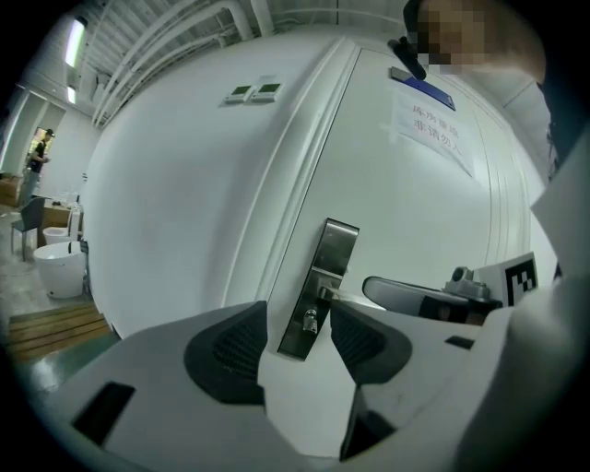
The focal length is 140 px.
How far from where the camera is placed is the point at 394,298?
103 millimetres

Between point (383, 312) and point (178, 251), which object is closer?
point (383, 312)

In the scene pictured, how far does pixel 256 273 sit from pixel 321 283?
0.437 feet

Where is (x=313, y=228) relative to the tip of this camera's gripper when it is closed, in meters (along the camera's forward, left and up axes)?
(0.171, -0.025, 0.066)

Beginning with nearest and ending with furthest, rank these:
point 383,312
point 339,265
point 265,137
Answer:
1. point 383,312
2. point 339,265
3. point 265,137

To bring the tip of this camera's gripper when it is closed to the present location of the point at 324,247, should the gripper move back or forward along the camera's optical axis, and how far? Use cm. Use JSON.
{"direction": "forward", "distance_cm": 15.7}

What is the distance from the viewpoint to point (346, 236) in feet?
0.87

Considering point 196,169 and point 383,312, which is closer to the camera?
point 383,312

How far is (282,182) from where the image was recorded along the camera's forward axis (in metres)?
0.28

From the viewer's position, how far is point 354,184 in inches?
10.90

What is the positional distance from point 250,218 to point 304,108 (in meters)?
0.31

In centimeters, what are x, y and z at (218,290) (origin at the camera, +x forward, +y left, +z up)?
(28.7, 18.5, -13.3)

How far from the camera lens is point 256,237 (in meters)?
0.27

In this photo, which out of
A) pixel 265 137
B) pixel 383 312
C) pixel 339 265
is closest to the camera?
pixel 383 312

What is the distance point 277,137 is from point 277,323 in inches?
16.31

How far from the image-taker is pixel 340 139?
11.28 inches

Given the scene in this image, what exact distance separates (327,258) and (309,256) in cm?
3.7

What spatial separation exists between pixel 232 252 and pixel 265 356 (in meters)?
0.27

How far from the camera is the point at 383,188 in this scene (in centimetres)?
26.8

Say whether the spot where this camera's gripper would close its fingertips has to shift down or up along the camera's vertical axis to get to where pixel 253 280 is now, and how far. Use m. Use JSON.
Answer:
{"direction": "down", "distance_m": 0.045}

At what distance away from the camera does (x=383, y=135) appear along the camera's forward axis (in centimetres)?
27.2

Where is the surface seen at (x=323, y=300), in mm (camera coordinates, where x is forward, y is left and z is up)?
(259, -50, -134)

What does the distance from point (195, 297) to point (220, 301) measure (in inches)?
3.59

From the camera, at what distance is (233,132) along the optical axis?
1.062 ft

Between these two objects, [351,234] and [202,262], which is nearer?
[351,234]

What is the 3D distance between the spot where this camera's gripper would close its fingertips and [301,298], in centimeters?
17.3

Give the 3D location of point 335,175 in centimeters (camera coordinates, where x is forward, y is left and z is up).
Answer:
(28.3, -8.1, 12.7)
